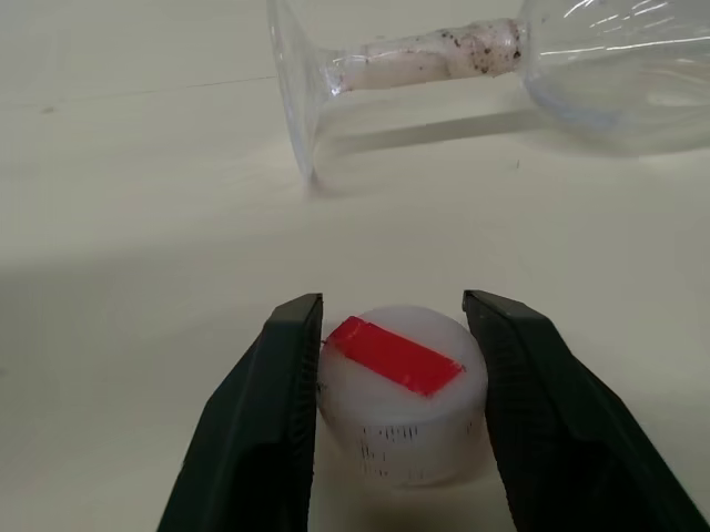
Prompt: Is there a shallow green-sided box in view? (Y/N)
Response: N

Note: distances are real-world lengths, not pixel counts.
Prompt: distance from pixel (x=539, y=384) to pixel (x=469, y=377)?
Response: About 1.7 cm.

